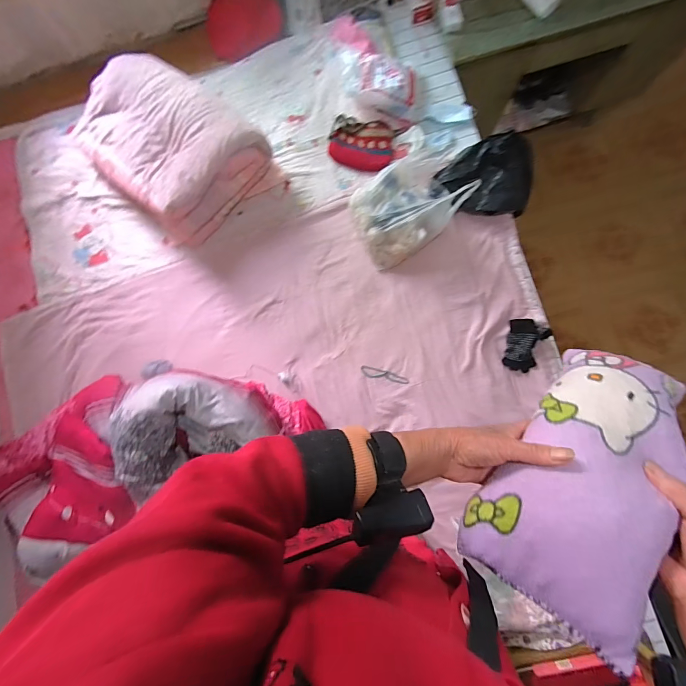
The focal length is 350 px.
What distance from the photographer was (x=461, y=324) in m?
1.14

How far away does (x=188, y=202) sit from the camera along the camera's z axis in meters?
1.11

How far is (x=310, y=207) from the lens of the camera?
1244mm

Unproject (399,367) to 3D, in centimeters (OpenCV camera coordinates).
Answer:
(18.6, 8.2, 114.4)

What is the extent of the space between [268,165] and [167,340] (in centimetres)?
69.5

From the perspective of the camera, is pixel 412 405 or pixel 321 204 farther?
pixel 321 204

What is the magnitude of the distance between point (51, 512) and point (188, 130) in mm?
1176

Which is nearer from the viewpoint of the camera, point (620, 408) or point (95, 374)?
point (620, 408)

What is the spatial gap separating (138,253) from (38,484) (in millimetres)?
801

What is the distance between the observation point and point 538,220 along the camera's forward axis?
209.8 cm

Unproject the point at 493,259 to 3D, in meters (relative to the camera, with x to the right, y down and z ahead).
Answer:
(0.503, -0.279, 1.169)

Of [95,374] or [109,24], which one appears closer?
[95,374]

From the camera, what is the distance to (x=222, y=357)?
1.19 meters

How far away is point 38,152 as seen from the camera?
1315mm

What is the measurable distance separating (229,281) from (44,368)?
67.4cm

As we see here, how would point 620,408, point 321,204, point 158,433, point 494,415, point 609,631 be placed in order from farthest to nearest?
1. point 321,204
2. point 494,415
3. point 158,433
4. point 620,408
5. point 609,631

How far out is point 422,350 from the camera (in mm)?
1138

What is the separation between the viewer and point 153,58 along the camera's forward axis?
1.17m

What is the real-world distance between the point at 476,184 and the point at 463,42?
638mm

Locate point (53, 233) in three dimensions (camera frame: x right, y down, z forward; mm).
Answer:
(-1075, -405, 1299)

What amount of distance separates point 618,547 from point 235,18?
1.98 metres

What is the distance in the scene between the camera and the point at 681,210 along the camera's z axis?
6.304 feet

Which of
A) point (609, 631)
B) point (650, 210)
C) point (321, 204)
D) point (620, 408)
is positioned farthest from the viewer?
point (650, 210)
